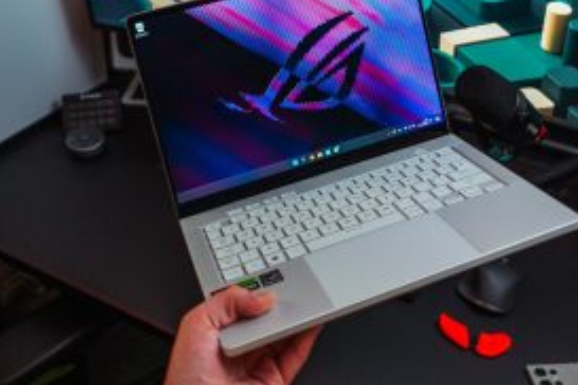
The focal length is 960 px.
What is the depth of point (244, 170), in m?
0.92
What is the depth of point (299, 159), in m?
0.94
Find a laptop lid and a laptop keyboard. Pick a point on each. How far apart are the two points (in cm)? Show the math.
Laptop lid: pixel (289, 77), depth ≈ 94.2 cm
Laptop keyboard: pixel (341, 210), depth ≈ 89.6 cm
Offset across the image ≈ 13.3 cm
Depth offset = 94.2 - 89.6 = 4.6 cm
Total distance = sqrt(offset across the image^2 + depth offset^2) = sqrt(13.3^2 + 4.6^2) = 14.1 cm
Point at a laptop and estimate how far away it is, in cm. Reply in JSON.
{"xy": [322, 149], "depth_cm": 95.0}
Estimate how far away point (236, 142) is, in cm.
92.4
